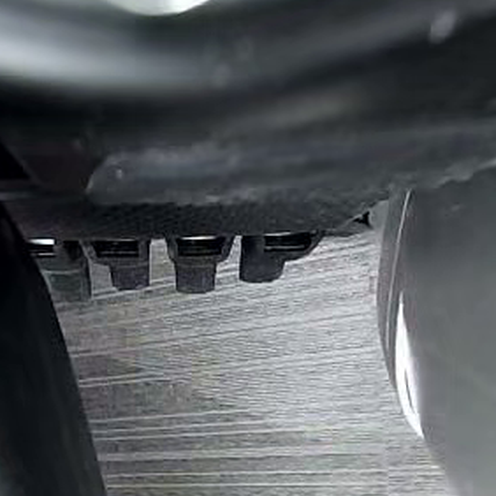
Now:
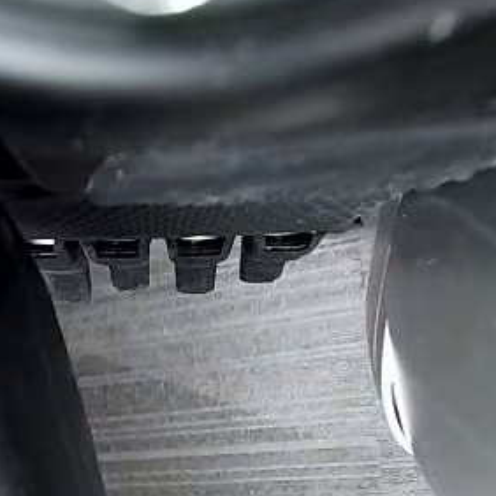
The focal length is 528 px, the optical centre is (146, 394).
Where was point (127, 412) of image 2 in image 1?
[135, 413]
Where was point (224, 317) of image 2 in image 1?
[231, 320]
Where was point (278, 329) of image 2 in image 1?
[285, 333]
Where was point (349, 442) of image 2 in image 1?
[357, 448]
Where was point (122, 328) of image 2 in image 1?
[126, 329]
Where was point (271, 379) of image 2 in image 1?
[278, 382]
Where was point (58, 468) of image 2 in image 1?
on the gripper
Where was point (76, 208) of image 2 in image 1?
on the gripper
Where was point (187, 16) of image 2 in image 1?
on the gripper
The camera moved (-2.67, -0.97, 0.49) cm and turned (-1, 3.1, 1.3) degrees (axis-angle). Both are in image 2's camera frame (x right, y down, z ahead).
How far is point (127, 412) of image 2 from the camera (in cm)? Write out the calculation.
In image 1: (135, 413)
Lens distortion: small
Without the rotation = (135, 413) rotated by (1, -3.1, -1.3) degrees = (107, 404)
Shift in x = 107 - 127 = -20 px
Pixels from centre = 107 - 146 = -39 px
Depth = (focal length * move right - pixels from centre * move ahead) / shift = (528 * (-2.67) - (-39) * 0.49) / (-20) = (-1409.76 - (-19.11)) / (-20) = -1390.65 / (-20) = 69.5 cm
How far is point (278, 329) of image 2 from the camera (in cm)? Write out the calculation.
In image 1: (285, 333)
Lens distortion: small
Without the rotation = (285, 333) rotated by (1, -3.1, -1.3) degrees = (254, 322)
Shift in x = 254 - 278 = -24 px
Pixels from centre = 254 - 146 = 108 px
Depth = (focal length * move right - pixels from centre * move ahead) / shift = (528 * (-2.67) - 108 * 0.49) / (-24) = (-1409.76 - 52.92) / (-24) = -1462.68 / (-24) = 60.9 cm
